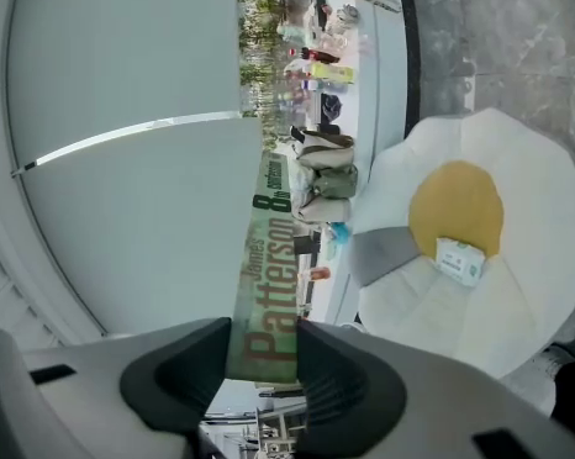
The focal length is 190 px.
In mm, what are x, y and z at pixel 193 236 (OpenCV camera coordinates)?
(-572, 40, 1045)

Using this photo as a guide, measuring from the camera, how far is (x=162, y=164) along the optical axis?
0.829m

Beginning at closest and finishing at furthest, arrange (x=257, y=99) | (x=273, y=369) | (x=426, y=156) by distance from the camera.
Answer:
(x=273, y=369) → (x=426, y=156) → (x=257, y=99)

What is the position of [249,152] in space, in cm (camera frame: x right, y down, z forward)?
(-18.6, -39.4, 89.5)

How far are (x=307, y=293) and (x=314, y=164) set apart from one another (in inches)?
45.94

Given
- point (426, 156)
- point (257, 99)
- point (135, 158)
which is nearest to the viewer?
point (426, 156)

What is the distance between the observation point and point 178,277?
115.7 centimetres

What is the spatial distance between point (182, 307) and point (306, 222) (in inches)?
47.37

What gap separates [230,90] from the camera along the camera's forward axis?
739mm

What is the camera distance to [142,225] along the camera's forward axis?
0.948m

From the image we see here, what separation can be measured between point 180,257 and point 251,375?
1.219m

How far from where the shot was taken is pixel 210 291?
1.261 m

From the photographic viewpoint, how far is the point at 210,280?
1216 mm

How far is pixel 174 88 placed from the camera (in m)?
0.673

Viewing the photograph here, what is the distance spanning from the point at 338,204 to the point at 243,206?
0.510 meters

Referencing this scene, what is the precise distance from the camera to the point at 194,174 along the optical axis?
2.919ft

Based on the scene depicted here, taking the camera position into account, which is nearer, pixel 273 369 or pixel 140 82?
pixel 273 369

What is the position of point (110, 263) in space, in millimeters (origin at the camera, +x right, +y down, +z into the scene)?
(-1289, 247, 1007)

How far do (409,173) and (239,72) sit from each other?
0.861m

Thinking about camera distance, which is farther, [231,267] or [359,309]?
[231,267]

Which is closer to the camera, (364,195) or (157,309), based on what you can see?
(364,195)

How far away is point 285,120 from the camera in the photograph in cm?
125.7

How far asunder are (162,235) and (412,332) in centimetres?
132.7
